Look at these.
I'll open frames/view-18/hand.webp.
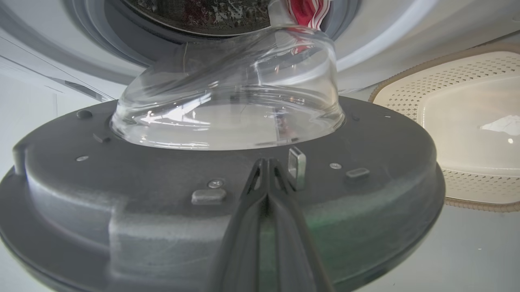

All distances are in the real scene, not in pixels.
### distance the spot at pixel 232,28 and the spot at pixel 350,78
It's about 25.5 cm.

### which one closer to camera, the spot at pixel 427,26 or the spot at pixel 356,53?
Closer: the spot at pixel 427,26

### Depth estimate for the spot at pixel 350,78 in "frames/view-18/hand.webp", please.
Estimated at 42.0 cm.

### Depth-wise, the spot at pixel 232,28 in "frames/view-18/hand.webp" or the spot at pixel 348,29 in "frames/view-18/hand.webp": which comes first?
The closer one is the spot at pixel 348,29 in "frames/view-18/hand.webp".

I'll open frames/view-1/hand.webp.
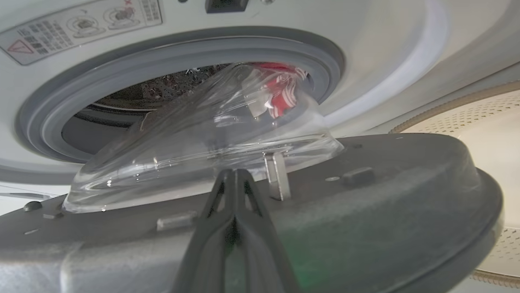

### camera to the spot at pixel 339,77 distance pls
26.4 cm or so.

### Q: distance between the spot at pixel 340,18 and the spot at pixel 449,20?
My estimate is 7.1 cm.

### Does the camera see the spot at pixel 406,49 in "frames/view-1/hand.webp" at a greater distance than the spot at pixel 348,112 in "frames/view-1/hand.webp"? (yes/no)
No

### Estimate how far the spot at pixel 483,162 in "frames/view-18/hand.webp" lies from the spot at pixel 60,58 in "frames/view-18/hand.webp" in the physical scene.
Close to 67.3 cm.

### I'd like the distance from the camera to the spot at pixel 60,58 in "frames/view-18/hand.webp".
It's roughly 22.2 cm from the lens.

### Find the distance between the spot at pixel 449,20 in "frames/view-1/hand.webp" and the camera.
Approximately 18.9 cm.

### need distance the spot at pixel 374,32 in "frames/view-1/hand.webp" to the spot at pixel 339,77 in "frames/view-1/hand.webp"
About 6.6 cm, straight-line.

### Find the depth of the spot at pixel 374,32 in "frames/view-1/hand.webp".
Its depth is about 20.0 cm.

